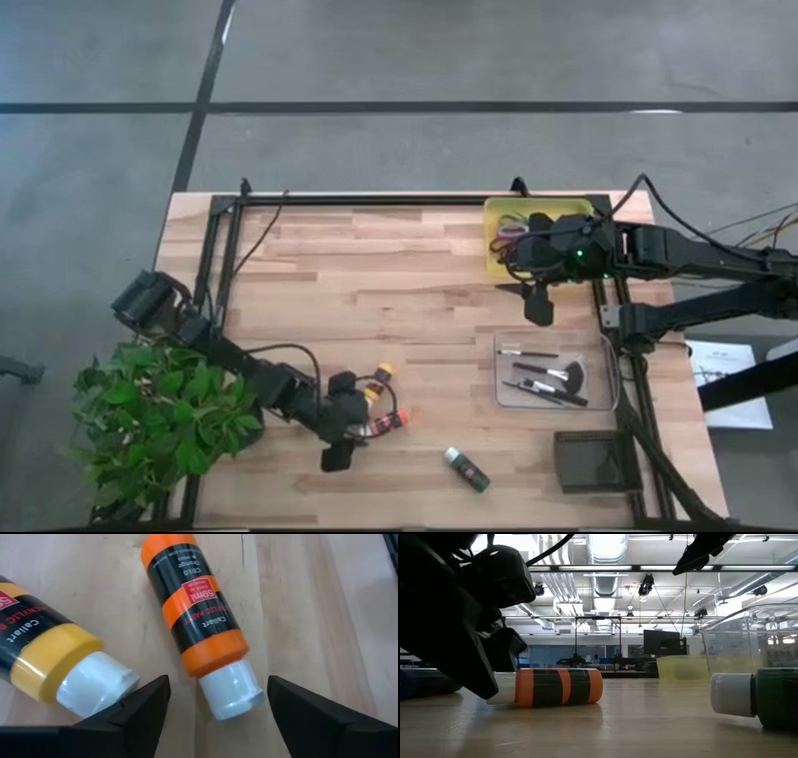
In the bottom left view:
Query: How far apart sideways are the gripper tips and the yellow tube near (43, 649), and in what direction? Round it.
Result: left: 0.07 m
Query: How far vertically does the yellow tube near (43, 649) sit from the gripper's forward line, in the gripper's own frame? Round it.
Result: up: 0.03 m
